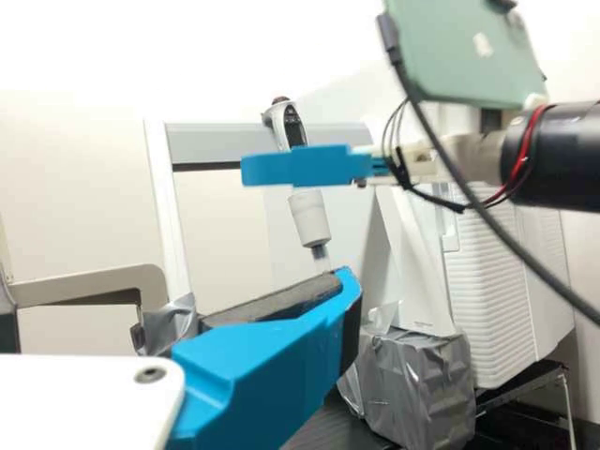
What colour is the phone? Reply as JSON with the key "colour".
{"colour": "green"}
Let me know the depth of the pipette at <286, 127>. Give it in centimetres.
47.4 centimeters
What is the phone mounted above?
The phone is above the black cylindrical part of a robot arm.
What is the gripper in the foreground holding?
Nothing clearly visible
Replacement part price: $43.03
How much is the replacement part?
$43.03
